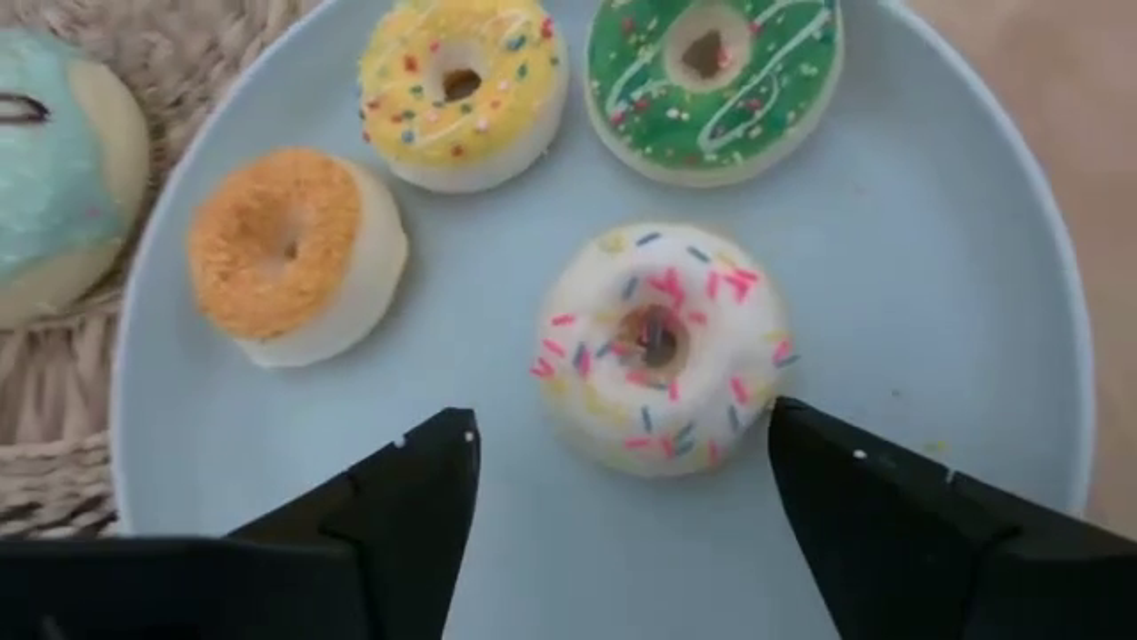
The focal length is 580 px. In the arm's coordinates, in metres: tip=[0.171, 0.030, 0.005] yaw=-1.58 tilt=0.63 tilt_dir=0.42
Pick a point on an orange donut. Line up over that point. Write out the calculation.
Orange donut: pixel (292, 249)
Where the gripper would land: (627, 421)
Gap right in the picture ≈ -0.067 m
Gap up in the picture ≈ 0.035 m
Picture right, in the arm's axes = (cos(yaw), sin(yaw)) = (cos(-1.58), sin(-1.58)) = (-0.009, -1.000)
Picture up, in the arm's axes = (-sin(yaw), cos(yaw)) = (1.000, -0.009)
Move = gap right * picture right + gap up * picture up = -0.067 * (-0.009, -1.000) + 0.035 * (1.000, -0.009) = (0.036, 0.067) m
Goal = tip + move = (0.171, 0.030) + (0.036, 0.067) = (0.207, 0.097) m
Length of the move = sqrt(0.036^2 + 0.067^2) = 0.076 m
Lined up to begin with (within 0.02 m)? 0.076 >= 0.02, so no
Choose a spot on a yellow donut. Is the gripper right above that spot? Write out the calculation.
Yellow donut: pixel (461, 80)
Where the gripper would land: (627, 421)
Gap right in the picture ≈ -0.033 m
Gap up in the picture ≈ 0.072 m
Picture right, in the arm's axes = (cos(yaw), sin(yaw)) = (cos(-1.58), sin(-1.58)) = (-0.009, -1.000)
Picture up, in the arm's axes = (-sin(yaw), cos(yaw)) = (1.000, -0.009)
Move = gap right * picture right + gap up * picture up = -0.033 * (-0.009, -1.000) + 0.072 * (1.000, -0.009) = (0.072, 0.032) m
Goal = tip + move = (0.171, 0.030) + (0.072, 0.032) = (0.243, 0.062) m
Length of the move = sqrt(0.072^2 + 0.032^2) = 0.079 m
Lined up (within 0.02 m)? 0.079 >= 0.02, so no
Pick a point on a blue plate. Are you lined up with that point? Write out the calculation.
Blue plate: pixel (962, 320)
Where the gripper would land: (627, 421)
Gap right in the picture ≈ 0.058 m
Gap up in the picture ≈ 0.017 m
Picture right, in the arm's axes = (cos(yaw), sin(yaw)) = (cos(-1.58), sin(-1.58)) = (-0.009, -1.000)
Picture up, in the arm's axes = (-sin(yaw), cos(yaw)) = (1.000, -0.009)
Move = gap right * picture right + gap up * picture up = 0.058 * (-0.009, -1.000) + 0.017 * (1.000, -0.009) = (0.016, -0.058) m
Goal = tip + move = (0.171, 0.030) + (0.016, -0.058) = (0.187, -0.028) m
Length of the move = sqrt(0.016^2 + (-0.058)^2) = 0.060 m
Lined up (within 0.02 m)? 0.060 >= 0.02, so no
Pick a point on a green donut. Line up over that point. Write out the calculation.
Green donut: pixel (722, 72)
Where the gripper would land: (627, 421)
Gap right in the picture ≈ 0.021 m
Gap up in the picture ≈ 0.061 m
Picture right, in the arm's axes = (cos(yaw), sin(yaw)) = (cos(-1.58), sin(-1.58)) = (-0.009, -1.000)
Picture up, in the arm's axes = (-sin(yaw), cos(yaw)) = (1.000, -0.009)
Move = gap right * picture right + gap up * picture up = 0.021 * (-0.009, -1.000) + 0.061 * (1.000, -0.009) = (0.061, -0.022) m
Goal = tip + move = (0.171, 0.030) + (0.061, -0.022) = (0.232, 0.008) m
Length of the move = sqrt(0.061^2 + (-0.022)^2) = 0.065 m
Lined up to begin with (within 0.02 m)? 0.065 >= 0.02, so no
